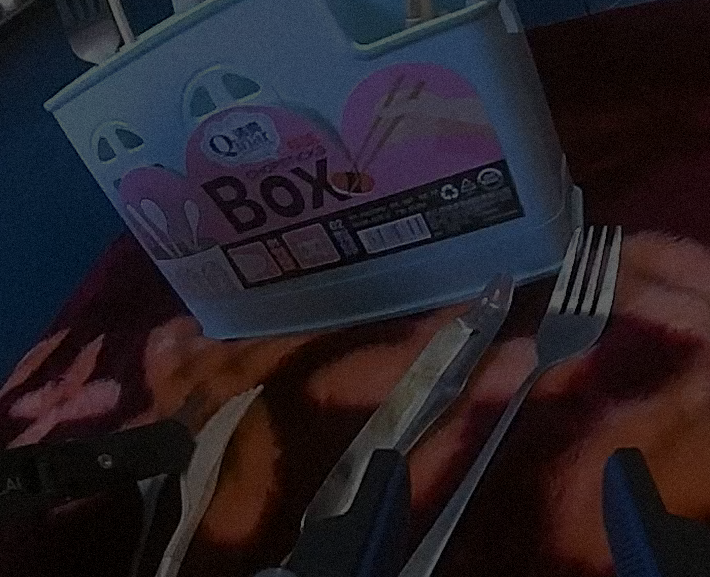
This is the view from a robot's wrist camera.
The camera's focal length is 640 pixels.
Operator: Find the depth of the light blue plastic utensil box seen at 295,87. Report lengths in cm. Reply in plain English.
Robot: In camera coordinates, the light blue plastic utensil box seen at 295,87 has a depth of 20.4cm.
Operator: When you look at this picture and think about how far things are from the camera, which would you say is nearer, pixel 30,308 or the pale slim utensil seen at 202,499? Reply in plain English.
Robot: Measured from the camera, the closer of pixel 30,308 and the pale slim utensil seen at 202,499 is the pale slim utensil seen at 202,499.
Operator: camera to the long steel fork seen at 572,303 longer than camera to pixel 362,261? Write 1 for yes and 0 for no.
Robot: 0
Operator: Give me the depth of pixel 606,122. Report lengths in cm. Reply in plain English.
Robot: The depth at pixel 606,122 is 29.8cm.
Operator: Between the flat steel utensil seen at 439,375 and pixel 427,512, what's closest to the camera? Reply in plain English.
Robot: Comparing the flat steel utensil seen at 439,375 with pixel 427,512, the nearer to the camera is pixel 427,512.
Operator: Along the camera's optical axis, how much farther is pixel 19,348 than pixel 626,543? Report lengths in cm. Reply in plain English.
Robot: Compared with pixel 626,543, pixel 19,348 is farther from the lens by 60.3cm.
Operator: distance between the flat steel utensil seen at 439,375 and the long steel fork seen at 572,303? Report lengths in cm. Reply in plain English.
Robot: The vector from the flat steel utensil seen at 439,375 to the long steel fork seen at 572,303 has a length of 5.2cm.
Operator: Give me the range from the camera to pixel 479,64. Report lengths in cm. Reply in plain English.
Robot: Looking through the camera, pixel 479,64 is about 18.9cm away.
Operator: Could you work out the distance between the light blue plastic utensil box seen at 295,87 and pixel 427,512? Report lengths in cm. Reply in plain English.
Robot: The distance from the light blue plastic utensil box seen at 295,87 to pixel 427,512 is 14.0cm.
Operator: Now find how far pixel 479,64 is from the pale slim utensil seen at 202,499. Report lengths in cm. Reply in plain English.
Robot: Measured point to point, the pale slim utensil seen at 202,499 and pixel 479,64 are 17.5cm apart.
